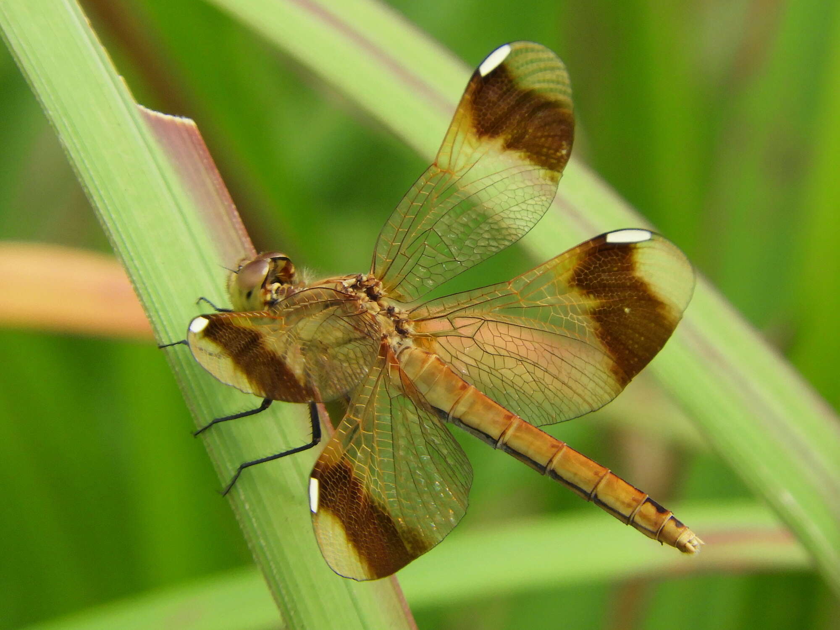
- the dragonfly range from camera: 68 mm
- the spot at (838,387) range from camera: 74 mm
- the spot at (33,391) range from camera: 81 mm
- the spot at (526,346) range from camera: 67 mm
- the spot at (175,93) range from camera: 83 mm
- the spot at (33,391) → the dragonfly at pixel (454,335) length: 36 mm
